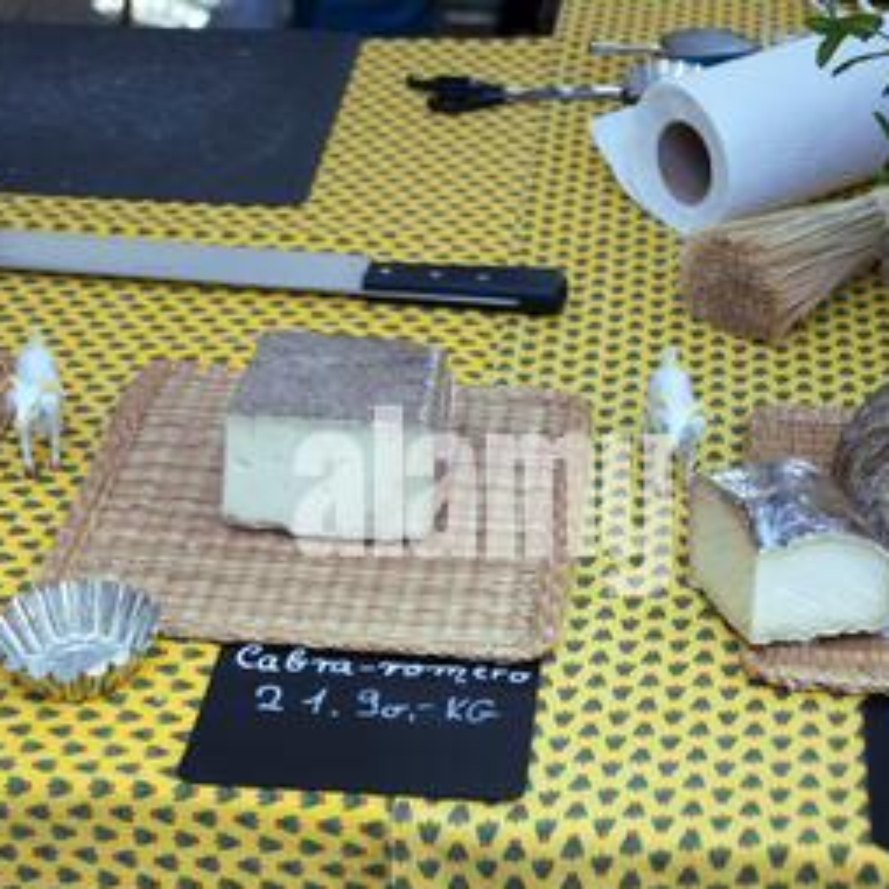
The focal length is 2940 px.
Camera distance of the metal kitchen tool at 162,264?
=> 1.95 m
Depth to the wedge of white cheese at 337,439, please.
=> 1.63 m
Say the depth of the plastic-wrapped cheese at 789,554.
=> 1.58 m
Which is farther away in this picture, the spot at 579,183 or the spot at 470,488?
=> the spot at 579,183
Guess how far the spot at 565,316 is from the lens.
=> 1.91 m
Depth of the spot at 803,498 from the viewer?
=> 1.60 m
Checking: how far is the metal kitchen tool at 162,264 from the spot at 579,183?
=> 0.32 m
